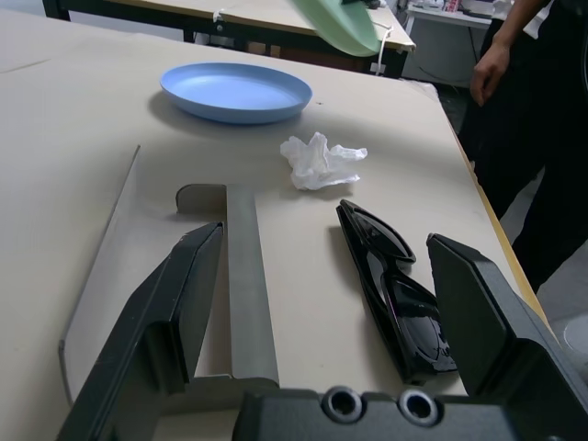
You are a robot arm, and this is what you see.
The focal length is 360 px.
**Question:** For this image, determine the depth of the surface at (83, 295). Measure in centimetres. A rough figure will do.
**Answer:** approximately 14 centimetres

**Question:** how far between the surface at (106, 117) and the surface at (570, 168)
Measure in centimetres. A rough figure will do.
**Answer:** approximately 88 centimetres

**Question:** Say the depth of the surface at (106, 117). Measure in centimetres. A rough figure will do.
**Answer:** approximately 39 centimetres

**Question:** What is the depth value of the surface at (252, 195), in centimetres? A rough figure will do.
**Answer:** approximately 27 centimetres

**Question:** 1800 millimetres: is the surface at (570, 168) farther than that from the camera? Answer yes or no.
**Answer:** no

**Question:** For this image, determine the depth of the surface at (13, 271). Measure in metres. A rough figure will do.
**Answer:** approximately 0.22 metres

